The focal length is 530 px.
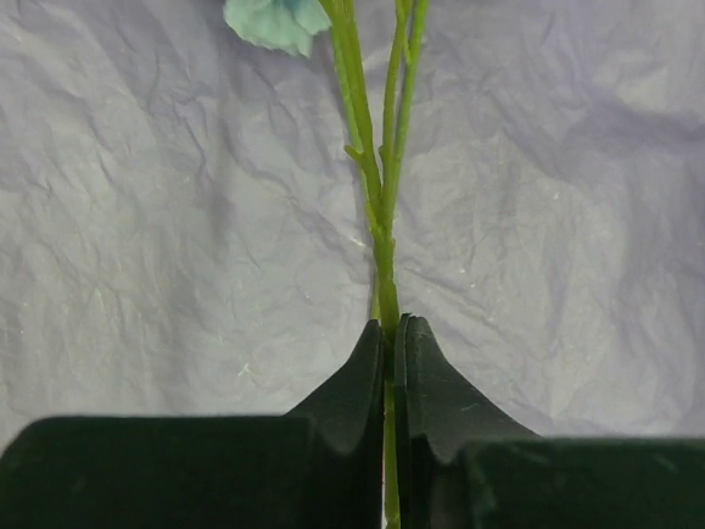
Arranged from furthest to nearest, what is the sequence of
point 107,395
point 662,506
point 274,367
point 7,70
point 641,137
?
point 641,137 → point 274,367 → point 107,395 → point 7,70 → point 662,506

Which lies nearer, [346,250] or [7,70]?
[7,70]

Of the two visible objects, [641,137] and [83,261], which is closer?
[83,261]

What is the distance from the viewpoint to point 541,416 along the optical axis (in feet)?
0.969

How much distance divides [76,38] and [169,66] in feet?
0.119

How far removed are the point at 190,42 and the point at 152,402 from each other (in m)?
0.163

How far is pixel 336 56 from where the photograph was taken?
9.74 inches

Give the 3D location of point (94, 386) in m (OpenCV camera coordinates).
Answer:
(-0.110, 0.053, 0.236)

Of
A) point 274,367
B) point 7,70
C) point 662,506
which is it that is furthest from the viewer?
point 274,367

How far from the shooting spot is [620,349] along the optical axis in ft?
0.998

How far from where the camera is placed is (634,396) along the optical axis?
309 mm

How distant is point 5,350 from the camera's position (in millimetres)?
225

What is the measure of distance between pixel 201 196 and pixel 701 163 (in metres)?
0.290

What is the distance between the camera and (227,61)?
0.820ft

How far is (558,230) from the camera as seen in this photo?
0.956ft

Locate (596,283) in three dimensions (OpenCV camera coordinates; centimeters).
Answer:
(14.4, 1.1, 29.8)

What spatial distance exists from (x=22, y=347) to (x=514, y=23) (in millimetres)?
292

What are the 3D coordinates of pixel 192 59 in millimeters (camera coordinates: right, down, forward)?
(-72, -93, 245)

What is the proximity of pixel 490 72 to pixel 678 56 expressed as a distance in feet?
0.403

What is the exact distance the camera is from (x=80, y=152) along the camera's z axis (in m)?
0.228

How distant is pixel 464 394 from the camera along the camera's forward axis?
0.090m

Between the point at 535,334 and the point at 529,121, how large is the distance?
121 millimetres

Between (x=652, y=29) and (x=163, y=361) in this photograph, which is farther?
(x=652, y=29)
